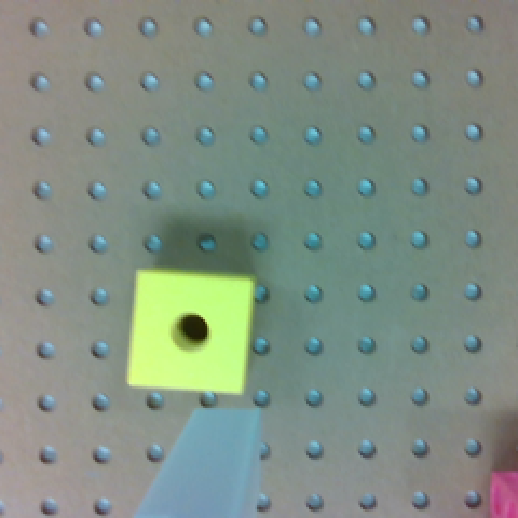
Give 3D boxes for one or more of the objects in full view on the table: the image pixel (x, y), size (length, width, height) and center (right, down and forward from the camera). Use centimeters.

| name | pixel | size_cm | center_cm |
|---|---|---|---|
| yellow block | [191, 331] | [5.1, 5.1, 3.1] | [-2.9, 3.1, 30.3] |

